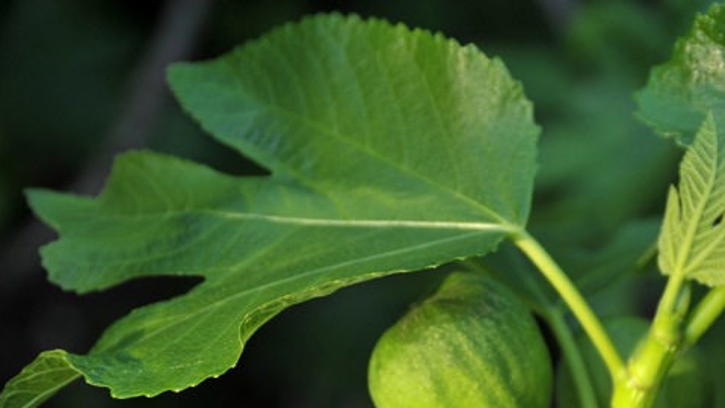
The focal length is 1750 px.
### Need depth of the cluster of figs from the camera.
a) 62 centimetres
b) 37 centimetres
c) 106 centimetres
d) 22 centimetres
b)

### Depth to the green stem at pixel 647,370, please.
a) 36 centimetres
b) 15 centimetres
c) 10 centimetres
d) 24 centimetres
a)

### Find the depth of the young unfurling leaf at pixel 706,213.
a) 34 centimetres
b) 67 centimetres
a)

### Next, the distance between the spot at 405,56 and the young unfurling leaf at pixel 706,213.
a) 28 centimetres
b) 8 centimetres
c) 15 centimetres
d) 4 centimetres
b)

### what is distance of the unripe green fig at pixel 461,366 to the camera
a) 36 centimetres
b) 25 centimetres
a)

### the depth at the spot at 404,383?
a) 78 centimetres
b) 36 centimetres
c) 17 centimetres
b)

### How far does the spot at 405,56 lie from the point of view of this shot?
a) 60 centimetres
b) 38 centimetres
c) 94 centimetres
b)

